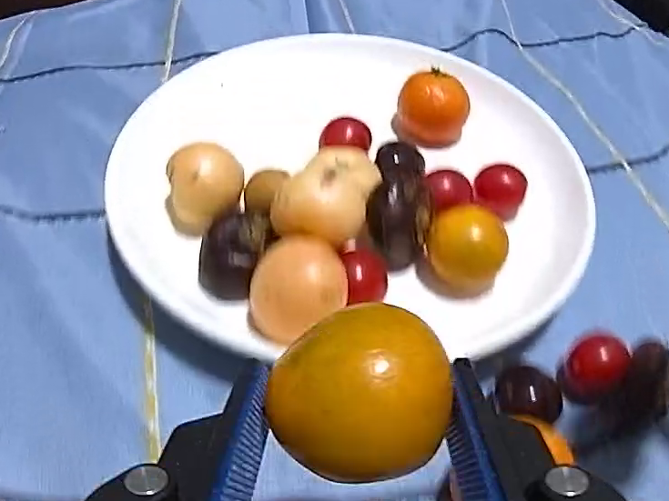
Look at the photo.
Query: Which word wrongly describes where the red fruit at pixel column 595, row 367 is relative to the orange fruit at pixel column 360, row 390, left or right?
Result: Left.
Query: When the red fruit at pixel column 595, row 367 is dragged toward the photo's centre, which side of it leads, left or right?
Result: Left.
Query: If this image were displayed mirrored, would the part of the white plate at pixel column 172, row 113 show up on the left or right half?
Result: Right.
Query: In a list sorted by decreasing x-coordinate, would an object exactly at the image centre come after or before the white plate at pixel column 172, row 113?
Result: Before.
